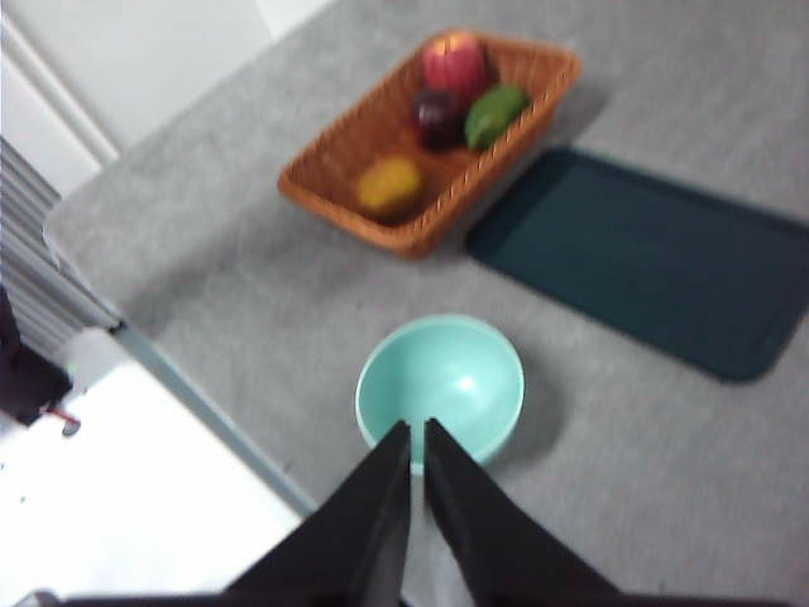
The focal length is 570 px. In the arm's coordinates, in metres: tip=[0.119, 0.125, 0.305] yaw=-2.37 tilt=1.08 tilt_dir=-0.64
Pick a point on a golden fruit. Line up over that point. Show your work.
Golden fruit: at (389, 185)
Going straight down, the gripper lands: below the image
Offset right in the image ≈ -0.089 m
Offset up in the image ≈ 0.369 m
Image right, in the arm's axes = (cos(yaw), sin(yaw)) = (cos(-2.37), sin(-2.37)) = (-0.717, -0.697)
Image up, in the arm's axes = (-sin(yaw), cos(yaw)) = (0.697, -0.717)
Move = offset right × image right + offset up × image up = -0.089 × (-0.717, -0.697) + 0.369 × (0.697, -0.717) = (0.321, -0.203) m
Target = tip + move = (0.119, 0.125) + (0.321, -0.203) = (0.440, -0.078) m
Length of the move = √(0.321² + (-0.203)²) = 0.380 m
Lined up already (within 0.02 m)? 0.380 ≥ 0.02, so no
